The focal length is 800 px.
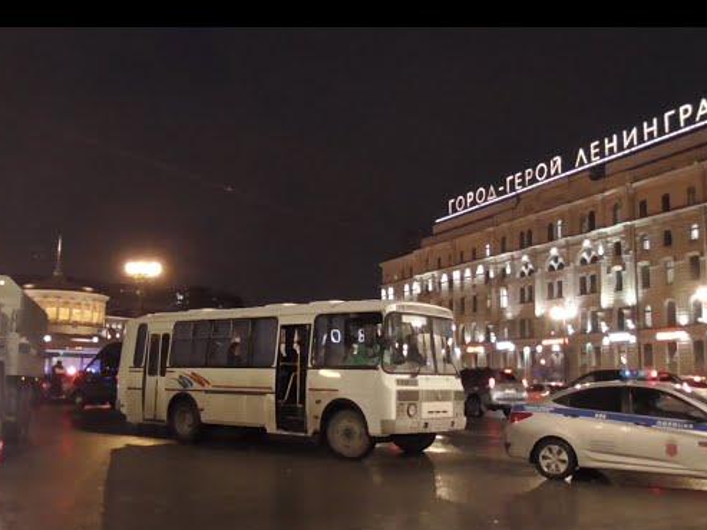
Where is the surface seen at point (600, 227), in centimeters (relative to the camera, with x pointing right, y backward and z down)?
(2130, -6967, -327)

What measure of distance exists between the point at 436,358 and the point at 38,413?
56.8 feet

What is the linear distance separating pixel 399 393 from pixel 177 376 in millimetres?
5723

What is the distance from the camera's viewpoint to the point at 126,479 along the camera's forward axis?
11.3m

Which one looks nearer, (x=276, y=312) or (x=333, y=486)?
(x=333, y=486)

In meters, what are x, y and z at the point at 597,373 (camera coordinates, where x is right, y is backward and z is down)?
(7.92, -26.09, 3.53)

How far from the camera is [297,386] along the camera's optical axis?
1462 cm

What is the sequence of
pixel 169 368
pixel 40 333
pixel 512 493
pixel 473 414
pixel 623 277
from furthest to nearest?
pixel 623 277, pixel 473 414, pixel 40 333, pixel 169 368, pixel 512 493

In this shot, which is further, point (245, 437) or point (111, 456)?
point (245, 437)

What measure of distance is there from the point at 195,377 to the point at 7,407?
3686 mm

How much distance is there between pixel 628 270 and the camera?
2605 inches

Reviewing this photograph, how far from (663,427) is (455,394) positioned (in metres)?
4.03

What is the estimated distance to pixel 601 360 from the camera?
6831cm

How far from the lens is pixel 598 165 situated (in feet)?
235

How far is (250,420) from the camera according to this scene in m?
15.3

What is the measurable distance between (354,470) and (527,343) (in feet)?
221

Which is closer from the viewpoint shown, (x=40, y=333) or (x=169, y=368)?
(x=169, y=368)

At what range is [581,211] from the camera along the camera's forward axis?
72.9 metres

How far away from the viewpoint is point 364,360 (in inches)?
540

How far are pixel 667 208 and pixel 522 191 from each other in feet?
60.3

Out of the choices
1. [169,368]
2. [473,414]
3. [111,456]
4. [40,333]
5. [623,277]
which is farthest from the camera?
[623,277]

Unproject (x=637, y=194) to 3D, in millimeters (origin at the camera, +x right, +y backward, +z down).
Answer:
(23390, -66614, -5833)

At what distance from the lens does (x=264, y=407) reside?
15.0 meters
